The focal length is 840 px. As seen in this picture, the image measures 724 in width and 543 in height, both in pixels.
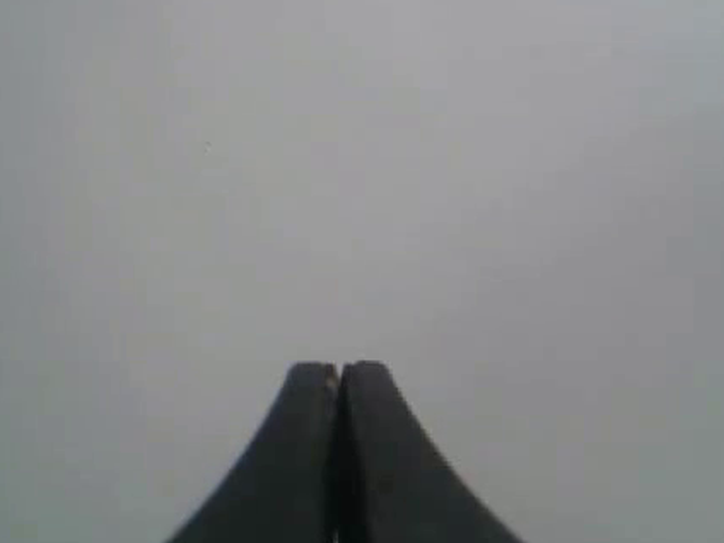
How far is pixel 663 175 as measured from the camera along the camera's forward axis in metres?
0.63

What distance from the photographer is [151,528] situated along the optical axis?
0.72 m

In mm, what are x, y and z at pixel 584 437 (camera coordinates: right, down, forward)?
(169, 125, 665)

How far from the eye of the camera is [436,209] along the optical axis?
2.150 feet

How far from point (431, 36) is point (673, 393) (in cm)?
32.5

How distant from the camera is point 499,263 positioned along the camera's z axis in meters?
0.66

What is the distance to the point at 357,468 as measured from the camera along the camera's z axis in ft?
0.30

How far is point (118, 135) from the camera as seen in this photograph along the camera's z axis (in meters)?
0.68

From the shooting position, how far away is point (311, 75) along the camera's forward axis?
654 mm

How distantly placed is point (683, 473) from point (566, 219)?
0.21 metres

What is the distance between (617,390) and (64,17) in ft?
1.74

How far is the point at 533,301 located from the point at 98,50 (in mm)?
404

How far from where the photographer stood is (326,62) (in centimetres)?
65.1

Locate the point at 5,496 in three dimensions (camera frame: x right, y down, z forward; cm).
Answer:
(-30.2, 18.9, 73.2)

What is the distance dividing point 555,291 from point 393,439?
1.889 feet

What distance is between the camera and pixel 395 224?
2.169 ft

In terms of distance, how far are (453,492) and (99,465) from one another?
686 mm

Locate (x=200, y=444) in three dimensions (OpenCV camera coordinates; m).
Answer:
(-0.132, 0.141, 0.704)
